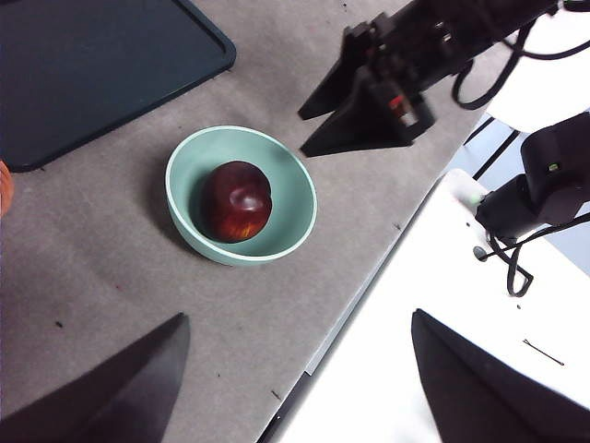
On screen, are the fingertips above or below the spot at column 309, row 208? In the 2D image, the fingertips are below the spot at column 309, row 208.
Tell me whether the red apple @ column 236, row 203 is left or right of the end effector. Should be left.
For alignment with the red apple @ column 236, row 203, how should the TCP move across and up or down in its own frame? It's 5.1 centimeters left and 2.7 centimeters down.
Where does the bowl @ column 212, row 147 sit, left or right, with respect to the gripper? Easy: left.
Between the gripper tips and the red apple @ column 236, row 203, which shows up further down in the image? The gripper tips are further down in the image.
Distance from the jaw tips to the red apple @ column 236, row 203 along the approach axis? The red apple @ column 236, row 203 is 19.6 centimeters ahead.
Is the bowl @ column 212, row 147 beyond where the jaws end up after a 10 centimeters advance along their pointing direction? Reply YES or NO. YES
